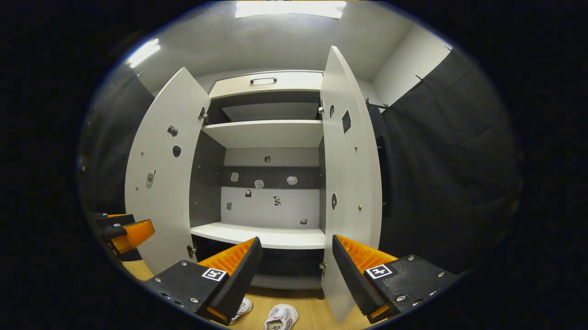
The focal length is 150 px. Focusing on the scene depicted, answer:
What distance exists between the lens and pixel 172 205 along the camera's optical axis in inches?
13.21

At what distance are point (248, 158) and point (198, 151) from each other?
30.1 cm

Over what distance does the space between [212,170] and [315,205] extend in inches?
21.27

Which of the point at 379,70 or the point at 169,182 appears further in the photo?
the point at 379,70

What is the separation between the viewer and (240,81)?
1.739 ft

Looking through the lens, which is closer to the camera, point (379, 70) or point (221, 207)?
point (221, 207)

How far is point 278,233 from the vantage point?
0.53 meters

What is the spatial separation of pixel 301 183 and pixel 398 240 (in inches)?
32.85

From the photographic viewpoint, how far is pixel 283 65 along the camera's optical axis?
1.50 meters

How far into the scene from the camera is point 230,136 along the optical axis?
60.7 cm

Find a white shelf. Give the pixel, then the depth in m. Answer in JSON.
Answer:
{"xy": [266, 234], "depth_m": 0.510}

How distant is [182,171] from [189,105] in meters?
0.27

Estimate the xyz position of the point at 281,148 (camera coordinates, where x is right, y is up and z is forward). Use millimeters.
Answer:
(-72, 124, 776)

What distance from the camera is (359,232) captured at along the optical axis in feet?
0.56

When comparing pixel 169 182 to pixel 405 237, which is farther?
pixel 405 237

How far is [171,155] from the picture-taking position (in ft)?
1.11

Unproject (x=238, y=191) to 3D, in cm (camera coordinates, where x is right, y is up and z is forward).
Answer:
(-29.6, -13.6, 72.5)

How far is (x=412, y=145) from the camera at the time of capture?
2.424 ft
